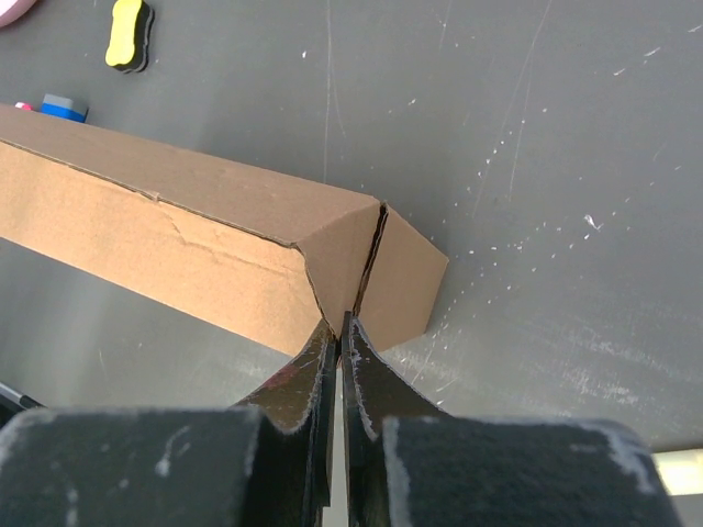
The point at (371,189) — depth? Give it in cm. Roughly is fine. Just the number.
35
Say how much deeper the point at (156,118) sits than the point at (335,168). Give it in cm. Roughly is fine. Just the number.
7
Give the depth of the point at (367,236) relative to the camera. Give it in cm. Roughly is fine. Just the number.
18
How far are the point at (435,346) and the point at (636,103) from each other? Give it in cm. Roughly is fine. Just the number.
22
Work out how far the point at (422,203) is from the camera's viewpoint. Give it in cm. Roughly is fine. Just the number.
33
